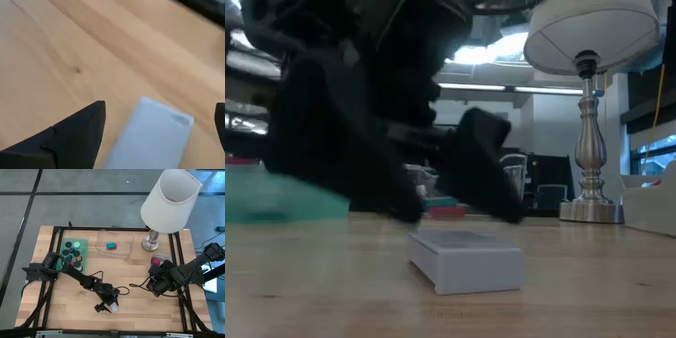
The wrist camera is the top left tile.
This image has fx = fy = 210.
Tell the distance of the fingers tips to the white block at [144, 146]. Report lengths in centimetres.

2.1 cm.

